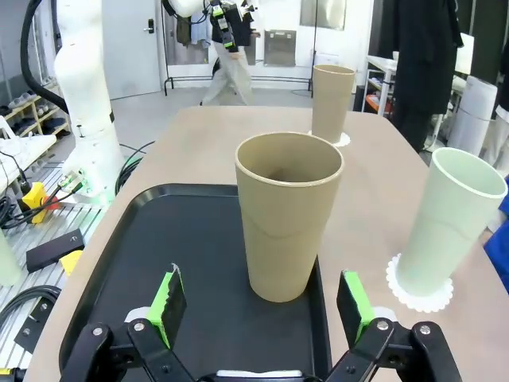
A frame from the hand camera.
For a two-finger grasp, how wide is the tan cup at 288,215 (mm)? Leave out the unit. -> 69
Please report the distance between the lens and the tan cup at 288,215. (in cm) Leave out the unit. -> 20.2
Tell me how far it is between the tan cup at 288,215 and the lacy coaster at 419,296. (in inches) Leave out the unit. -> 8.4
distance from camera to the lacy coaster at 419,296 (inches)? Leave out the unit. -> 11.3
